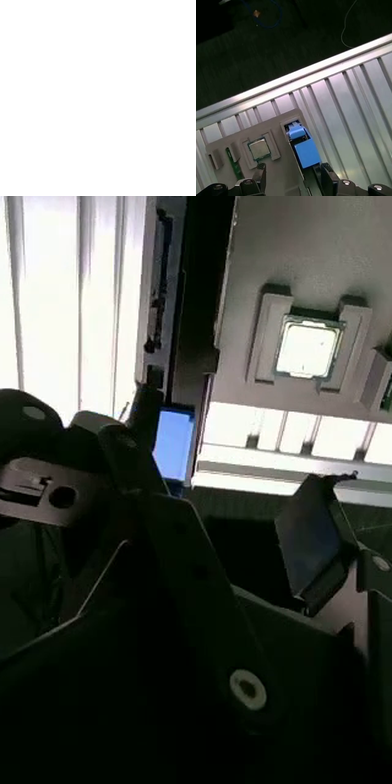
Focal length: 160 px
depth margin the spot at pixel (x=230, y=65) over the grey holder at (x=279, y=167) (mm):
817
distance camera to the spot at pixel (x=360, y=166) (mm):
333
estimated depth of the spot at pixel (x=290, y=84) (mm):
335
